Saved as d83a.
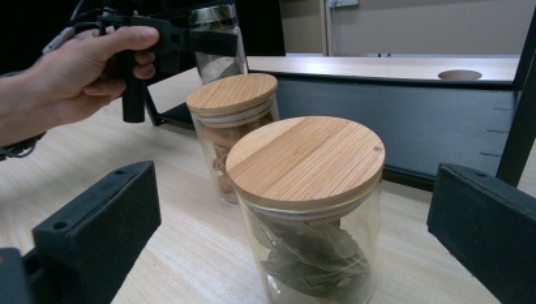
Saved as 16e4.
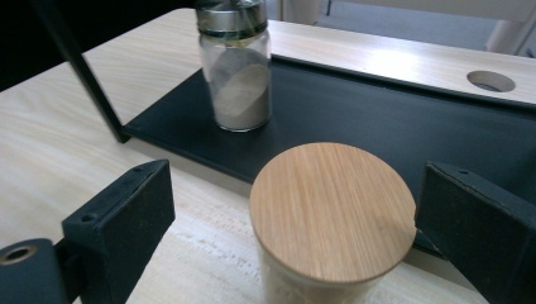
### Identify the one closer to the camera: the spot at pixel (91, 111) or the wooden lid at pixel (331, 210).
the wooden lid at pixel (331, 210)

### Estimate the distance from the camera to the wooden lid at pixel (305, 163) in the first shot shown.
12.6 centimetres

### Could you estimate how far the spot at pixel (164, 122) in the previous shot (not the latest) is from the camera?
42.9 centimetres

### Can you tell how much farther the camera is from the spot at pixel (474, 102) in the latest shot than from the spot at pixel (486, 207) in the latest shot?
28.6 centimetres

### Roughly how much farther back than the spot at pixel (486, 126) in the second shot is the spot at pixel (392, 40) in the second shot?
18.3 centimetres

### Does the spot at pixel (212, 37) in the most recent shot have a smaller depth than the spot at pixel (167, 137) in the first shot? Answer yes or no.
yes

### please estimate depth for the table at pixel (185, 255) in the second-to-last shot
20.2 centimetres

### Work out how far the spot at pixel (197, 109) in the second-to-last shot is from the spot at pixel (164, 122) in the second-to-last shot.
24.9 centimetres

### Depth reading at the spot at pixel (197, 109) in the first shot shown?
20.5 centimetres

